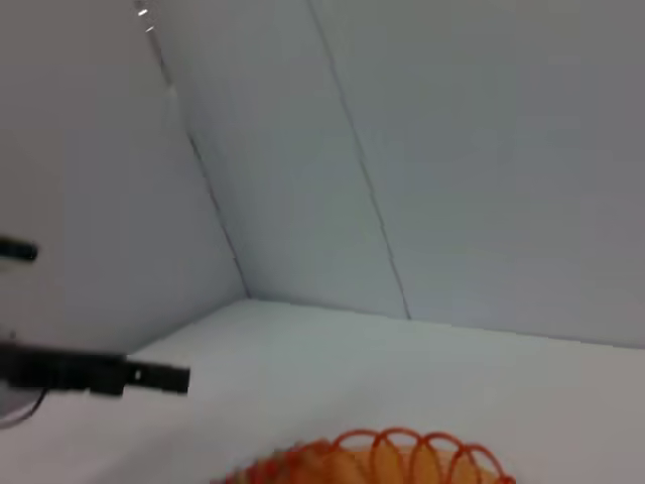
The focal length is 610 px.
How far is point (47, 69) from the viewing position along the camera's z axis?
2.953 ft

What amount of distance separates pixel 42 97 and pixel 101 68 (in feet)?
0.33

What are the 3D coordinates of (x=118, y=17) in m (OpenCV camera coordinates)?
(-0.328, -0.351, 0.959)

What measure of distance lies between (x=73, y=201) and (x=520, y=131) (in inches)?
26.59

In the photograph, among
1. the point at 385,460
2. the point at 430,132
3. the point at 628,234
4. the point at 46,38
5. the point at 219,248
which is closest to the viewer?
the point at 385,460

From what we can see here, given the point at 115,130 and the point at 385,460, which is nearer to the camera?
the point at 385,460

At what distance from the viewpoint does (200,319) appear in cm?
102.8

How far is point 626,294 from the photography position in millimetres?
506

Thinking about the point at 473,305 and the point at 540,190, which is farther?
the point at 473,305

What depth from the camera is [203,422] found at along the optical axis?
2.100 ft

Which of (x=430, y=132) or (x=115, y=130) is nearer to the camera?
(x=430, y=132)

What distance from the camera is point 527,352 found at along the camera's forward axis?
0.58 metres

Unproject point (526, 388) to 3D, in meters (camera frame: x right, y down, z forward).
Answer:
(0.166, 0.122, 0.517)

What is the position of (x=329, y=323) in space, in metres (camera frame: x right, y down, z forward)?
(0.000, 0.107, 0.818)

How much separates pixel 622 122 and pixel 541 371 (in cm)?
22.0

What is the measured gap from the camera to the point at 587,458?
0.41 m

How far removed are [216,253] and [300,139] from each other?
356 mm

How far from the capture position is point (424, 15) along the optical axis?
54.2 cm

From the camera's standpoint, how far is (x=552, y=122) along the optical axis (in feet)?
1.61

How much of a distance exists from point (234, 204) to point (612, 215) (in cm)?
60.9

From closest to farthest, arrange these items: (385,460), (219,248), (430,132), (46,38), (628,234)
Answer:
(385,460), (628,234), (430,132), (46,38), (219,248)

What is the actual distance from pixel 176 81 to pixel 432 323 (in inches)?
21.66

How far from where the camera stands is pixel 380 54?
60.2cm
